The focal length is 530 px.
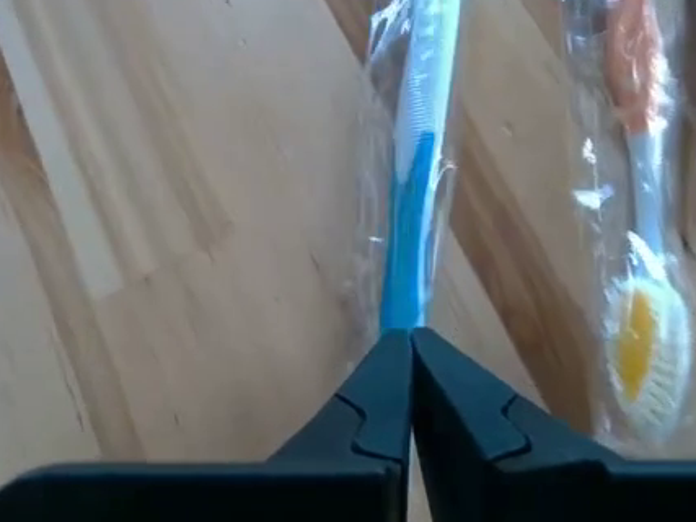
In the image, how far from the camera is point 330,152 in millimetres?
133

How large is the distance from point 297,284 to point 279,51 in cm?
6.3

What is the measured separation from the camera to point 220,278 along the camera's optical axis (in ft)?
0.43

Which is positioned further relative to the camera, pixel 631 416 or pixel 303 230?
pixel 303 230

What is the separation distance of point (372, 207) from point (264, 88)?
0.04 m

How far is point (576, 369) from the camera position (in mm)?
115

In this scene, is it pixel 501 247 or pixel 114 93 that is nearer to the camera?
pixel 501 247

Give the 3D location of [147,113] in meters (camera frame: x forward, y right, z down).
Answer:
(0.142, -0.054, -0.040)

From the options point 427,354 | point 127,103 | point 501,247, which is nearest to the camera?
point 427,354

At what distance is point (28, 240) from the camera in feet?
0.46

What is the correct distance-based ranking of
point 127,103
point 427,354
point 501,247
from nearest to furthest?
point 427,354
point 501,247
point 127,103

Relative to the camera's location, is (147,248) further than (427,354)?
Yes

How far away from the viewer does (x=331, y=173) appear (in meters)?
0.13

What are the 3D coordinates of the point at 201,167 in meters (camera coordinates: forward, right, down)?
(0.137, -0.038, -0.024)

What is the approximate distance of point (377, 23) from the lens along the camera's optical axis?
0.451 ft

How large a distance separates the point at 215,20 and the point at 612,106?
106 millimetres

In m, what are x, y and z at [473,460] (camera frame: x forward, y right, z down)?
(0.063, 0.015, 0.024)

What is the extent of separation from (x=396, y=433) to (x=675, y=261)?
0.281 ft

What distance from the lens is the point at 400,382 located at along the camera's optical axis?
0.08 m

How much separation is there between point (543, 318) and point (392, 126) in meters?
0.06

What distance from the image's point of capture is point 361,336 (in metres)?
0.12

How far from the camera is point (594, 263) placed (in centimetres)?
11.8

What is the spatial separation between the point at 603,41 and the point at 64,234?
14.6cm
